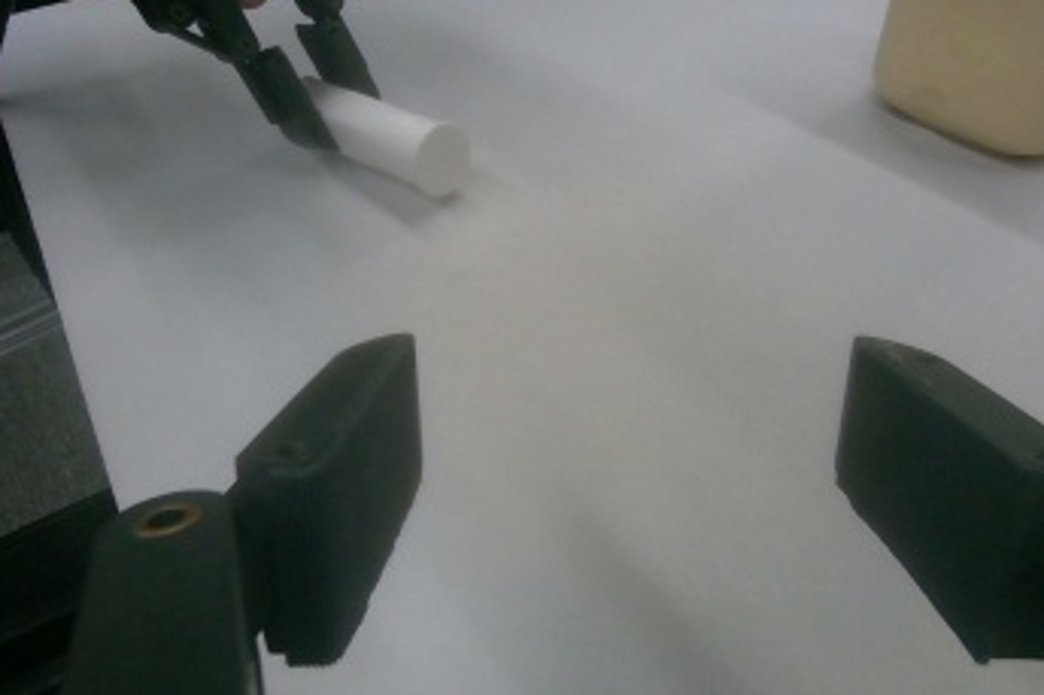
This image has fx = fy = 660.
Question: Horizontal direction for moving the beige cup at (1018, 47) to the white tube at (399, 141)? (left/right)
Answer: left

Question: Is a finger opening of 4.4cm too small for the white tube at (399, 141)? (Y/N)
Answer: N

